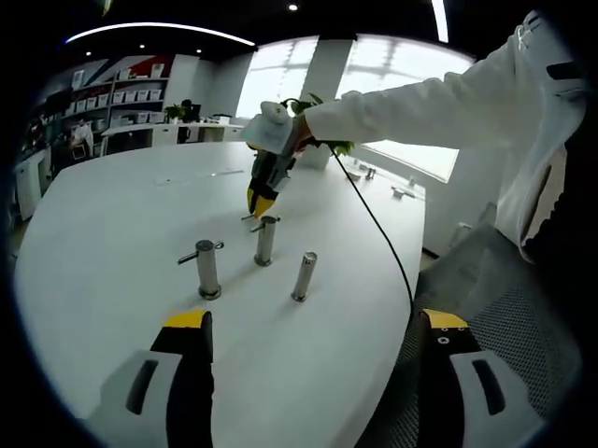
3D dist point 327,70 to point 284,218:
2.98 m
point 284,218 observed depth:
0.39 m
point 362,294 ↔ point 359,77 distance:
2.90 m
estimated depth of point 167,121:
2.24 m
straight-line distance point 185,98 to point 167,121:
2.28 m
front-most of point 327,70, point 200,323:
Point 200,323
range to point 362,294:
0.26 m
